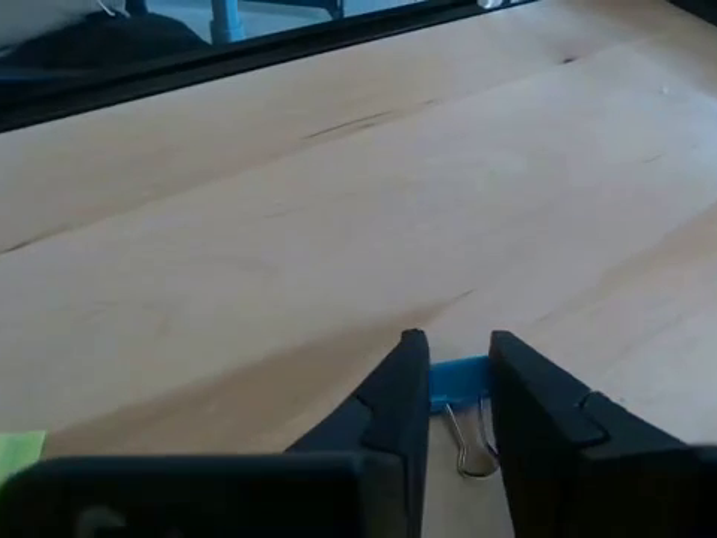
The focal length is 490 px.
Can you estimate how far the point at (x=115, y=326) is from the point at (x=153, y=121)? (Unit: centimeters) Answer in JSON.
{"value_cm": 7.5}
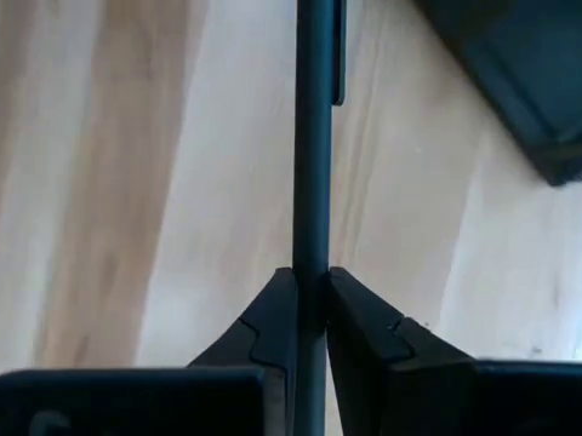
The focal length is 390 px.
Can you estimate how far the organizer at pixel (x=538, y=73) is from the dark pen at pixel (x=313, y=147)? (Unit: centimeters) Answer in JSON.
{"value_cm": 14.3}
